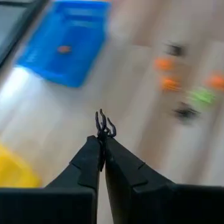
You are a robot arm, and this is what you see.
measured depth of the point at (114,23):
390 millimeters.
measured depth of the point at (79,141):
303 millimeters.
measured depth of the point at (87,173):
66 millimeters.
